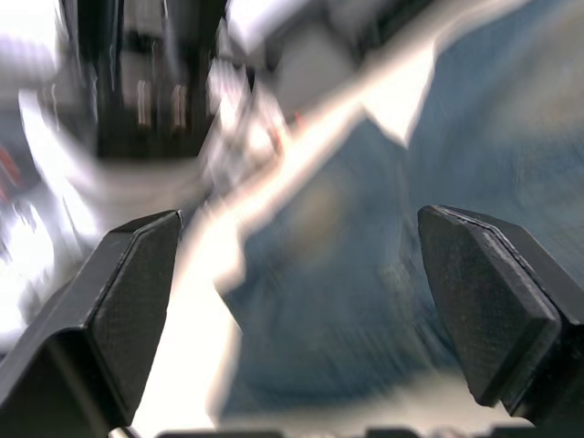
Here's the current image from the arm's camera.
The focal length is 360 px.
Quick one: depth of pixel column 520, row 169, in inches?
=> 9.5 inches
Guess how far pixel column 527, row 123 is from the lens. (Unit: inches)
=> 10.4 inches
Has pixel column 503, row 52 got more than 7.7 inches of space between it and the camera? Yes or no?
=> Yes
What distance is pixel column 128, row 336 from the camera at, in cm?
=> 6.8 centimetres
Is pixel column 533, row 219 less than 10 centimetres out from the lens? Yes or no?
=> No
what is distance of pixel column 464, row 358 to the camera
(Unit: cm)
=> 7.8 centimetres
